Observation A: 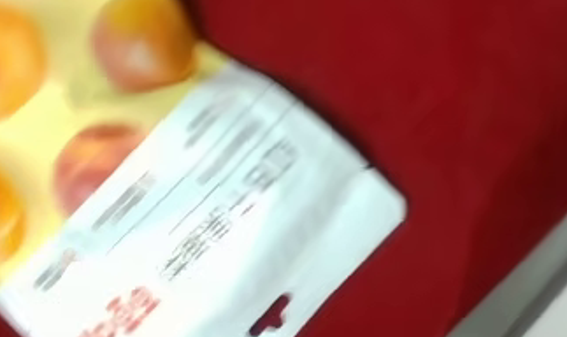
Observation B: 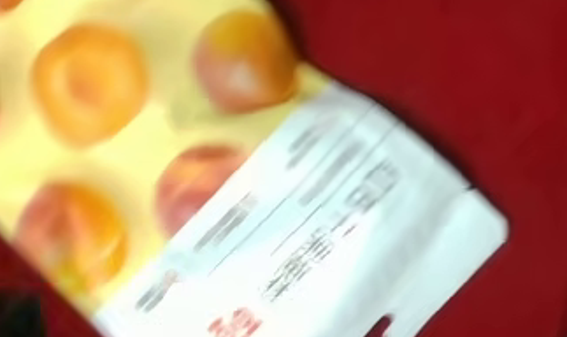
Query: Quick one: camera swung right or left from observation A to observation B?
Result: left
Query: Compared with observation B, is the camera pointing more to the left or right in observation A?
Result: right
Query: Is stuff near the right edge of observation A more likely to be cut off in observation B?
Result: yes
